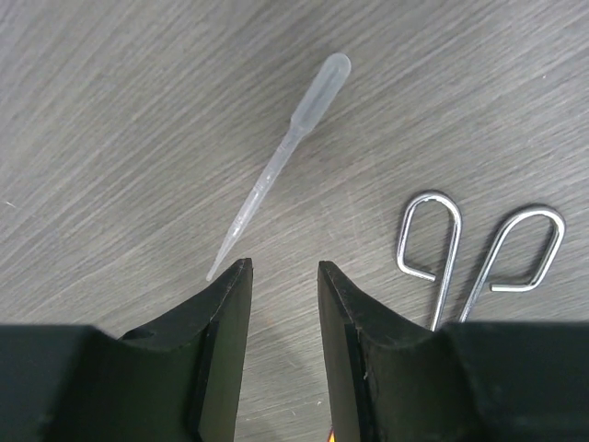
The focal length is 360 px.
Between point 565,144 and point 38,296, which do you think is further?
point 38,296

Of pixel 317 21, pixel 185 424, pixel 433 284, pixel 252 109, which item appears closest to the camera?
pixel 185 424

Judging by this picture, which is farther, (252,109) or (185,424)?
(252,109)

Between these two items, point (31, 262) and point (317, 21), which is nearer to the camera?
point (317, 21)

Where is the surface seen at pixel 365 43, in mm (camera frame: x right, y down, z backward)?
(34, -80, -158)

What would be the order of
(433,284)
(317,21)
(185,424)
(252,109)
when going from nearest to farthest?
(185,424)
(317,21)
(252,109)
(433,284)

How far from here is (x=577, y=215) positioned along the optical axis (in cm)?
17.1

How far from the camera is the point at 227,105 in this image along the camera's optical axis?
18.3 centimetres

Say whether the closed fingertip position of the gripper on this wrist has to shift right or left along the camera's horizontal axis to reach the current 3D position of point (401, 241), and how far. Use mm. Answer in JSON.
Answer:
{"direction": "right", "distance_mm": 63}

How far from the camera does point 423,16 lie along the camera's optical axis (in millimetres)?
149

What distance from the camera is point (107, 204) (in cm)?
22.8

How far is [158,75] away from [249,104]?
0.050m

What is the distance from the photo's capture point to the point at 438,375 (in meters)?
0.038

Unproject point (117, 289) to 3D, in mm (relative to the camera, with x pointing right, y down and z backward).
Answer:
(-125, 47, -261)

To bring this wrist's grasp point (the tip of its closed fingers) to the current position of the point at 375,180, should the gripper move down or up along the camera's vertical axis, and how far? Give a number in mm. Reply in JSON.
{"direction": "up", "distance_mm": 41}

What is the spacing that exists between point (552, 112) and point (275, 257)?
0.154m

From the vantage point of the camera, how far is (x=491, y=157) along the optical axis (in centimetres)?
16.8

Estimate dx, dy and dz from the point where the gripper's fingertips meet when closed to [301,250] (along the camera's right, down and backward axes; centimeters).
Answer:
(0.9, -0.3, -6.4)

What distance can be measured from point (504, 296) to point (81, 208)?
0.262m

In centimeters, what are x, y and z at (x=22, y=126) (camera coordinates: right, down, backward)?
(-16.1, -5.9, -21.5)

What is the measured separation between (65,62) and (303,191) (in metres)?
0.144

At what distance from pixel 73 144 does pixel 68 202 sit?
0.042m

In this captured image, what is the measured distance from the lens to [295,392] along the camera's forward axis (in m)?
0.271

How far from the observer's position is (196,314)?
0.289 ft

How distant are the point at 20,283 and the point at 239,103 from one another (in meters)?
0.237

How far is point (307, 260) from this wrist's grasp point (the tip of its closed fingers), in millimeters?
67

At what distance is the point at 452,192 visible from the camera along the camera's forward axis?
179 mm
